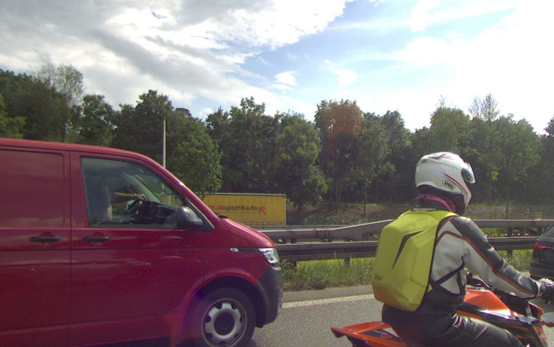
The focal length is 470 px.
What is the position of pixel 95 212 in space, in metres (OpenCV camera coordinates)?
(-1.72, 0.36, 4.45)

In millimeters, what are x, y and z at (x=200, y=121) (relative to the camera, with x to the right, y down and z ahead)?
(-9800, -6403, 60651)

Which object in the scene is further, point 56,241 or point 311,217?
point 56,241

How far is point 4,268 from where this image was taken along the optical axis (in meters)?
3.51

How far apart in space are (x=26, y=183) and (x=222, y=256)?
1724 millimetres

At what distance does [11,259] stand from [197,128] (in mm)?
55485

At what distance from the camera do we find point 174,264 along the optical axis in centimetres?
413

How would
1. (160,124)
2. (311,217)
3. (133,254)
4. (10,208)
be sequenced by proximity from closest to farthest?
(311,217)
(10,208)
(133,254)
(160,124)

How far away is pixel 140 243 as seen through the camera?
4025mm

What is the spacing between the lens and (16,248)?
11.4ft

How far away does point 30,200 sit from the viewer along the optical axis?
367 centimetres

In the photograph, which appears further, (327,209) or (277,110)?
(277,110)

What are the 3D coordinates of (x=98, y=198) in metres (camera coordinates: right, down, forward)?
(-1.87, 0.26, 4.93)

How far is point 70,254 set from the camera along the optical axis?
3737 millimetres

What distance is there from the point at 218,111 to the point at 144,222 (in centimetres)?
6280

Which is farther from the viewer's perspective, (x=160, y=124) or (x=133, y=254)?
(x=160, y=124)

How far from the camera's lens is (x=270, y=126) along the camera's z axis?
65633mm

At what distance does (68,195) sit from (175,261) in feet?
3.36

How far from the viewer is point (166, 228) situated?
4137mm

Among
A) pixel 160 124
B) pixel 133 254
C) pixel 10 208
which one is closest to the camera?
pixel 10 208

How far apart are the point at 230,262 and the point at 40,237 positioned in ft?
5.35

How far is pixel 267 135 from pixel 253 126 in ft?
7.77

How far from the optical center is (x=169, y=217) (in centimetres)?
417
